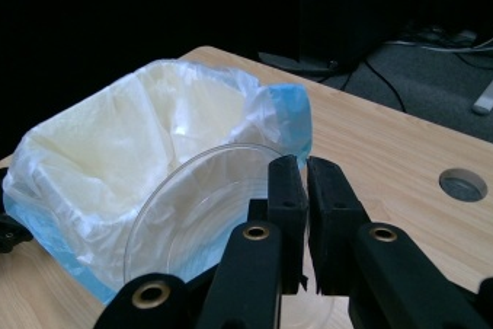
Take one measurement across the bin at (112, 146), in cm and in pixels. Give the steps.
Actual size ≈ 21.5 cm
Edge pixels: (36, 238), (258, 83)
Size in pixels = √((258 - 36)² + (238 - 83)²) = 271 px
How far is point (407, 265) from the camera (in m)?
0.061
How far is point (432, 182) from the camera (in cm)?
36.2
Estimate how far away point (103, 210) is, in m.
0.228
